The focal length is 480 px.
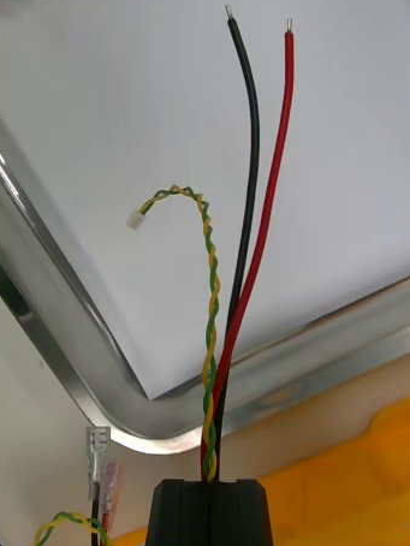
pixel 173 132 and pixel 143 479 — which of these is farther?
pixel 143 479

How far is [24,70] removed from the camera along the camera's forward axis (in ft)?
0.697

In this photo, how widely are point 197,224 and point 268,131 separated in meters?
0.053

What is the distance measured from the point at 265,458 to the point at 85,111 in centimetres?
19.9

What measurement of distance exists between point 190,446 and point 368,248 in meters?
0.124

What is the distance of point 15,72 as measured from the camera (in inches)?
8.39

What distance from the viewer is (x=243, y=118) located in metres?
0.206

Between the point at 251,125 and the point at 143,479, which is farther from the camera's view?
the point at 143,479

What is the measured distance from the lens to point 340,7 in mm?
189

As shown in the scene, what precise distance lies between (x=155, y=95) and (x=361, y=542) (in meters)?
0.203

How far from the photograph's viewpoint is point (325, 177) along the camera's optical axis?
0.209 metres

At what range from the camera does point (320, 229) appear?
8.48 inches

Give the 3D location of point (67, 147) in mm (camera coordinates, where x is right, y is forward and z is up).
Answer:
(-64, 220, 58)

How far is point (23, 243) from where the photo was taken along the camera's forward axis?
0.225 m

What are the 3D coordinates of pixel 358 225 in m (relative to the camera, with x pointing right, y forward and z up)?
(0.069, 0.213, 0.021)

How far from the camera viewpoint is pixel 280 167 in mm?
210

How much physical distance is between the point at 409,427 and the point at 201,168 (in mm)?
160

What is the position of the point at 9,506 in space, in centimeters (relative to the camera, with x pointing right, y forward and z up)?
(-11.9, 29.1, -14.3)

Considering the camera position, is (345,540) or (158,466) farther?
(158,466)

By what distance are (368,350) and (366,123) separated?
3.82 inches

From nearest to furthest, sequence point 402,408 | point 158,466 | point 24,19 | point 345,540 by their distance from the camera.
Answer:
point 345,540, point 24,19, point 402,408, point 158,466

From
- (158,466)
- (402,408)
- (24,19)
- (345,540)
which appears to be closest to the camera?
(345,540)

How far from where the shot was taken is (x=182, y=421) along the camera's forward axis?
0.230 metres
